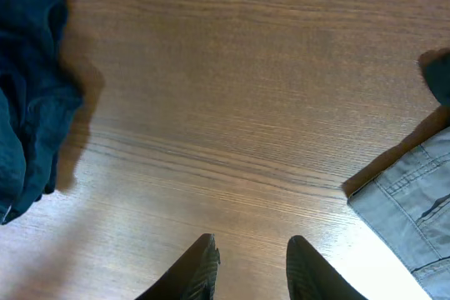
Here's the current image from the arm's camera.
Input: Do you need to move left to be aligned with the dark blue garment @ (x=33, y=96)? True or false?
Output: True
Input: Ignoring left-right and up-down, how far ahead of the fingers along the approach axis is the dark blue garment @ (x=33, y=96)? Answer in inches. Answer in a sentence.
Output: It's 8.8 in.
